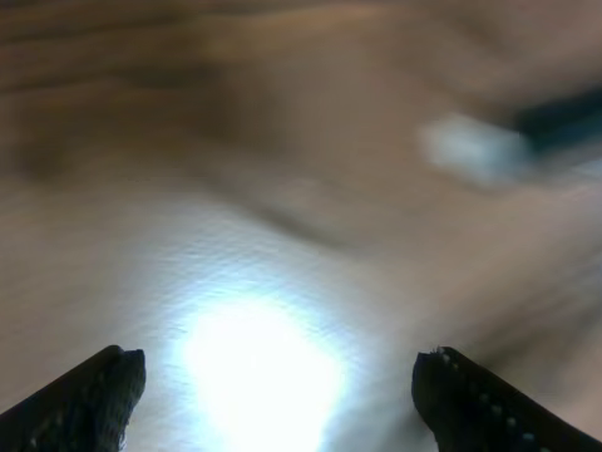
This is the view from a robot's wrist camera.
depth from camera for pixel <307, 63>
No need to be exact. Write numbers in words.
sixteen centimetres
More than 14 centimetres between the camera and pixel <410, 254>?
yes
Which has the lower depth value, pixel <565, 279> or pixel <396, 94>?
pixel <396, 94>
depth from camera for pixel <319, 59>
No need to be exact. Write numbers in words.
sixteen centimetres
Judging from the image, how far is pixel <307, 63> from pixel <149, 318>? No need to be exact. Write numbers in words.
twelve centimetres
Camera distance of pixel <290, 165>? No need to be exact. Write numbers in words.
seventeen centimetres
